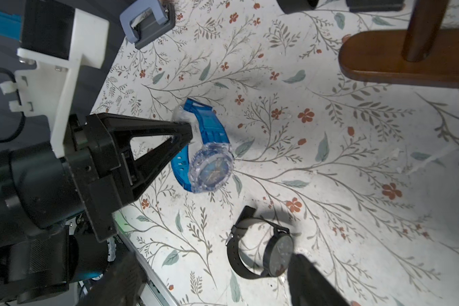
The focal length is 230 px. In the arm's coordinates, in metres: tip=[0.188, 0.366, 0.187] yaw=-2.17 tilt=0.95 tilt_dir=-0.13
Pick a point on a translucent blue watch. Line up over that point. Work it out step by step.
Translucent blue watch: pixel (211, 166)
Where the gripper would land: (306, 243)
Gap right in the picture ≈ -0.031 m
Gap up in the picture ≈ 0.053 m
Picture right, in the arm's axes = (cos(yaw), sin(yaw)) = (cos(-2.17), sin(-2.17)) = (-0.564, -0.826)
Picture up, in the arm's axes = (-sin(yaw), cos(yaw)) = (0.826, -0.564)
Move = gap right * picture right + gap up * picture up = -0.031 * (-0.564, -0.826) + 0.053 * (0.826, -0.564) = (0.061, -0.004) m
Goal = tip + move = (0.188, 0.366) + (0.061, -0.004) = (0.249, 0.362) m
Distance to move = sqrt(0.061^2 + (-0.004)^2) = 0.061 m
Lined up to begin with (within 0.02 m)? 0.061 >= 0.02, so no
